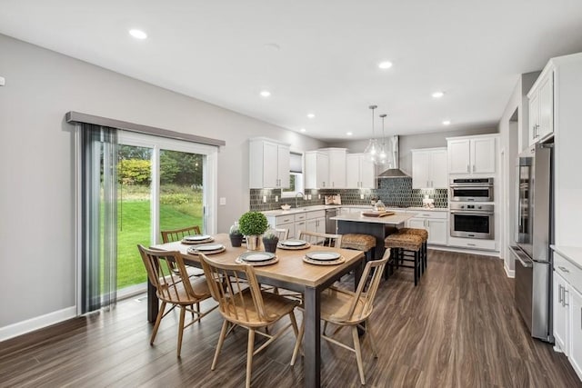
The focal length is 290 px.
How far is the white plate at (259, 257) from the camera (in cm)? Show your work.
Endpoints: (239, 257), (275, 256)
Physical span ≈ 29.4 cm
Span in the image = √((275 - 239)² + (257 - 256)²) = 36 px
Depth = focal length · physical span / span in the image = 290 · 29.4 / 36 = 236.8 cm
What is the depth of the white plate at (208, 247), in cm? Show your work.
Endpoints: (195, 248), (225, 246)
Physical span ≈ 27.7 cm
Span in the image = √((225 - 195)² + (248 - 246)²) = 30 px
Depth = focal length · physical span / span in the image = 290 · 27.7 / 30 = 267.8 cm
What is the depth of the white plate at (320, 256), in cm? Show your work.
Endpoints: (305, 256), (340, 256)
Physical span ≈ 29.1 cm
Span in the image = 340 - 305 = 35 px
Depth = focal length · physical span / span in the image = 290 · 29.1 / 35 = 241.1 cm
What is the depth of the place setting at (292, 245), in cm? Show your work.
Endpoints: (277, 244), (310, 244)
Physical span ≈ 32.5 cm
Span in the image = 310 - 277 = 33 px
Depth = focal length · physical span / span in the image = 290 · 32.5 / 33 = 285.6 cm
